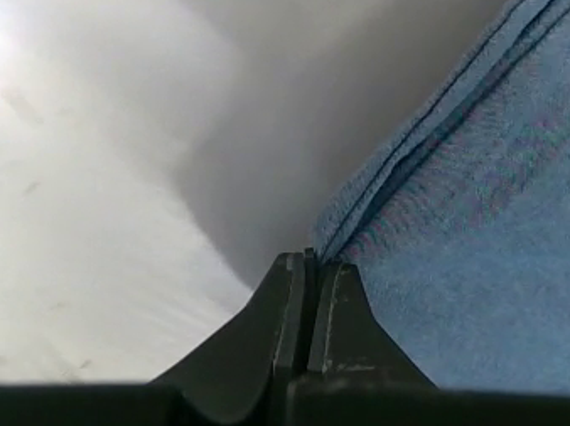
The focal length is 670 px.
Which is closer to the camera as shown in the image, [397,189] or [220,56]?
[220,56]

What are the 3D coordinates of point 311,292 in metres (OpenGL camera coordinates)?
(0.005, -0.014, -0.122)

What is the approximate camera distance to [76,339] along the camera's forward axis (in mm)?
219

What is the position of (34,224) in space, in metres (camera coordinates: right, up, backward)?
(-0.069, -0.003, -0.190)

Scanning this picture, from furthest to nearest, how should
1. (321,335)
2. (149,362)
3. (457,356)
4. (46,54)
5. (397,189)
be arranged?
(457,356), (149,362), (397,189), (46,54), (321,335)

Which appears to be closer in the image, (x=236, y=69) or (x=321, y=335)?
(x=321, y=335)

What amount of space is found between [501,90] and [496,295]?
0.086 metres

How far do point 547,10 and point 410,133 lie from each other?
49mm

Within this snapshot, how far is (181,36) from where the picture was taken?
0.538 ft

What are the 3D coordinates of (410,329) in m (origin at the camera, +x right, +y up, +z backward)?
(0.046, -0.042, -0.238)

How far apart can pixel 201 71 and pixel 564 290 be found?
157mm

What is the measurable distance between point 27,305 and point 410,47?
0.136m

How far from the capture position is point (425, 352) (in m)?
0.247

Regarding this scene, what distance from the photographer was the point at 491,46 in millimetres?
169

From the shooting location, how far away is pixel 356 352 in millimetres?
91

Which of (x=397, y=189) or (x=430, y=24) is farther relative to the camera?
(x=397, y=189)

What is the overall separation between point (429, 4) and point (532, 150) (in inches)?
2.28

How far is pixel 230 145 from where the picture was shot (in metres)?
0.185

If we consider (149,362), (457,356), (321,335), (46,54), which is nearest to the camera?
(321,335)

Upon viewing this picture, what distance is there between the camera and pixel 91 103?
0.562 ft

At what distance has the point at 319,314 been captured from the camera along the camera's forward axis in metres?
0.109

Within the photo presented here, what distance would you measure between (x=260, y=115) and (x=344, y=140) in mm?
26

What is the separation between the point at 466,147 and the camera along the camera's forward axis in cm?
19.0
